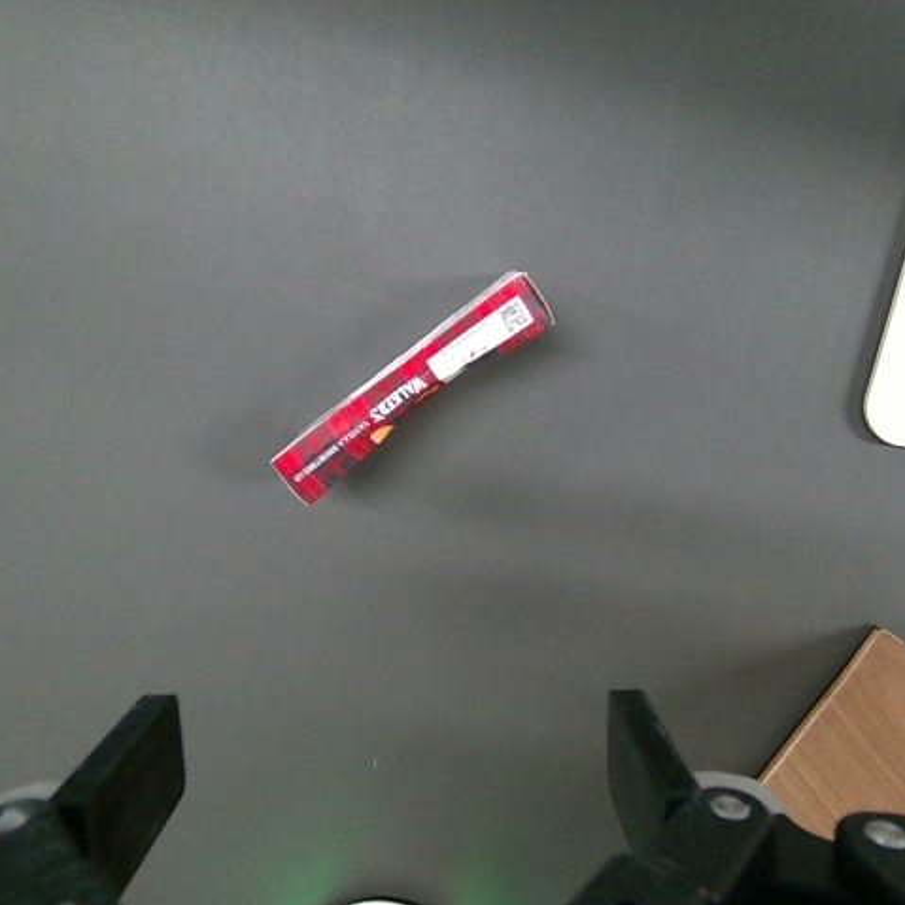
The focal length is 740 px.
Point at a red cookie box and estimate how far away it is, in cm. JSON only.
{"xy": [410, 393], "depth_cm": 47.7}
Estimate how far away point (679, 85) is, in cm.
52.8
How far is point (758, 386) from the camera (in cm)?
57.7
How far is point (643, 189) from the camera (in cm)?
54.6
